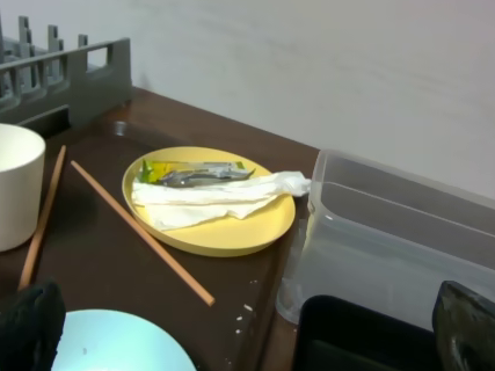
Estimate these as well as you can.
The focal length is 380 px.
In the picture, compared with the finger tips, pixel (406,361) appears lower.
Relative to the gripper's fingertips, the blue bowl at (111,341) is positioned 0.09 m left, 0.13 m down and 0.11 m forward.
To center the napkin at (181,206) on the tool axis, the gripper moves 0.07 m left and 0.12 m down.
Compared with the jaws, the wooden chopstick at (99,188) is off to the left.
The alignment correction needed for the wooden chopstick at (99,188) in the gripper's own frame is 0.15 m left and 0.10 m down.
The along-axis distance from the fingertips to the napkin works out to 0.27 m.
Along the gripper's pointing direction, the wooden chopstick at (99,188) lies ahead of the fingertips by 0.27 m.
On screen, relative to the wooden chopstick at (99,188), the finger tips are lower.
